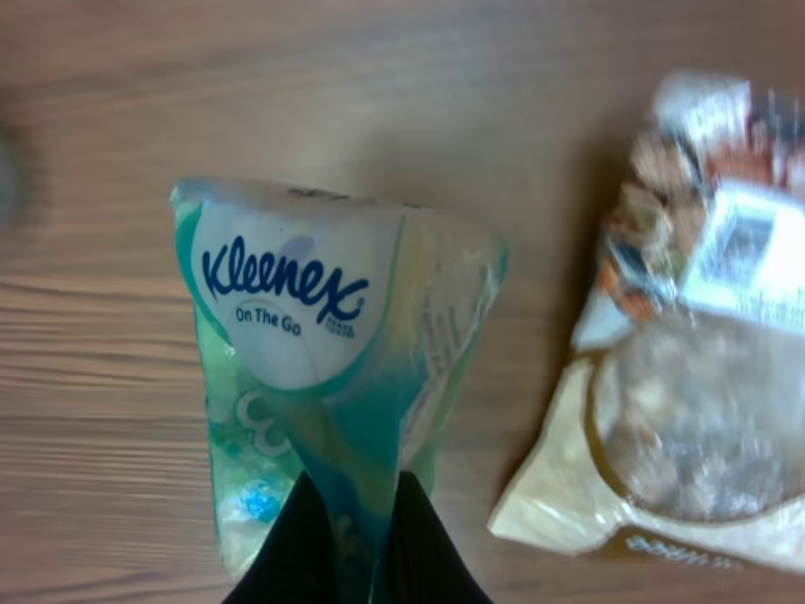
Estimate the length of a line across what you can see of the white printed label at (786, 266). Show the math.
Physical size ≈ 3.8 cm
Edges: (771, 324), (803, 206)
Size in pixels = √((803 - 771)² + (324 - 206)²) = 122 px
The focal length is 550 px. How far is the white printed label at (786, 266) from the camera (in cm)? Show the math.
Distance = focal length · physical size / size in pixels = 550 · 3.8 / 122 = 17.1 cm
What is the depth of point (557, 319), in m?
0.255
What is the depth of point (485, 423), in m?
0.269
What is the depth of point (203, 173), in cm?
24.6
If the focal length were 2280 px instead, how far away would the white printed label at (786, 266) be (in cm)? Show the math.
Distance = focal length · physical size / size in pixels = 2280 · 3.8 / 122 = 71.0 cm
